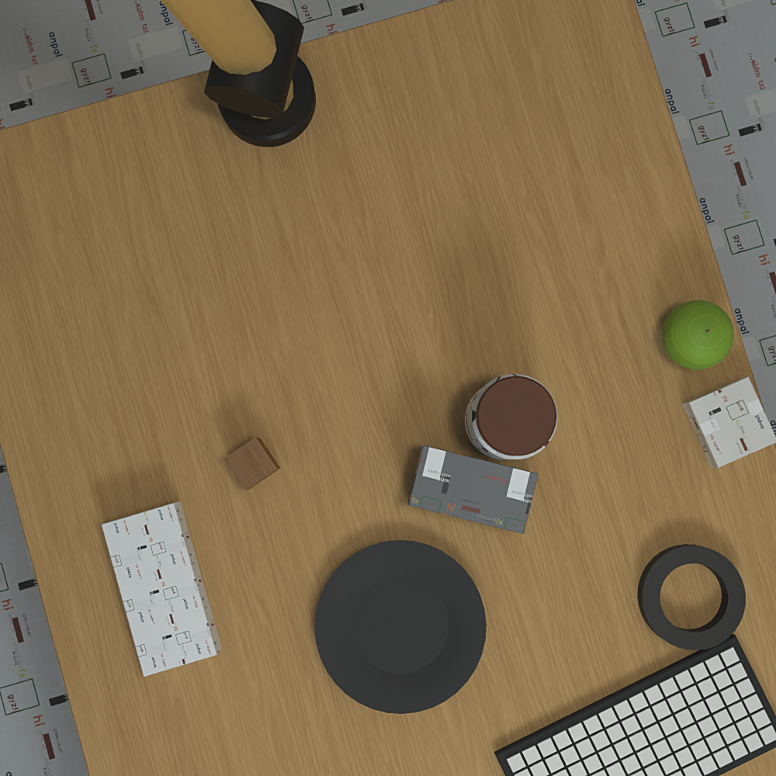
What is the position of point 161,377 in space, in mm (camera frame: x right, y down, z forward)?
(-261, -12, 1253)

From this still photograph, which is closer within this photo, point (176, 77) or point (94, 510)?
point (94, 510)

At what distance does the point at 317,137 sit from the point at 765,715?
2.722 feet

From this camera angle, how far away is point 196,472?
49.05 inches

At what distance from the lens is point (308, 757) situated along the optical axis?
4.017 ft

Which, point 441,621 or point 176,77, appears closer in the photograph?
point 441,621

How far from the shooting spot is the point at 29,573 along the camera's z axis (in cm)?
216.9

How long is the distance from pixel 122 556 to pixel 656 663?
0.611 meters

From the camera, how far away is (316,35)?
224.0cm

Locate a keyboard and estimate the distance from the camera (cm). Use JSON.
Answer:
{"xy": [659, 725], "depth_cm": 121.2}

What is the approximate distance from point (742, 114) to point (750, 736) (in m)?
1.429

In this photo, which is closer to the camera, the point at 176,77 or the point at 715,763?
the point at 715,763

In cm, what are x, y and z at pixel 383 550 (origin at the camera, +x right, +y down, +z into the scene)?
(-0.5, 18.3, 122.5)

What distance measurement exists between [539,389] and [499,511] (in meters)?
0.147

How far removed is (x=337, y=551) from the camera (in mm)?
1240

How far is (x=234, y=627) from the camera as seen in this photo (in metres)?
1.234

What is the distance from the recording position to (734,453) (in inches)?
47.89

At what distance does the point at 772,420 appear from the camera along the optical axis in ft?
7.170

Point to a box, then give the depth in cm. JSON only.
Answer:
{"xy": [729, 422], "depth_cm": 121.9}
